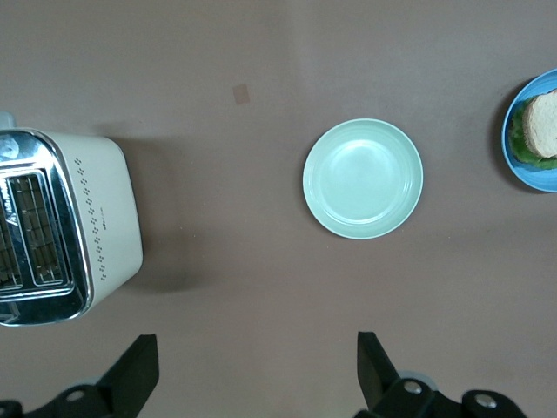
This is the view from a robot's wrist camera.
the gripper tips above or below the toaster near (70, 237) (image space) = below
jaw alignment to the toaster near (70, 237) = left by 25.3 cm / up by 0.9 cm
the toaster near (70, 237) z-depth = 41.7 cm
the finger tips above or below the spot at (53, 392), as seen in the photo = above
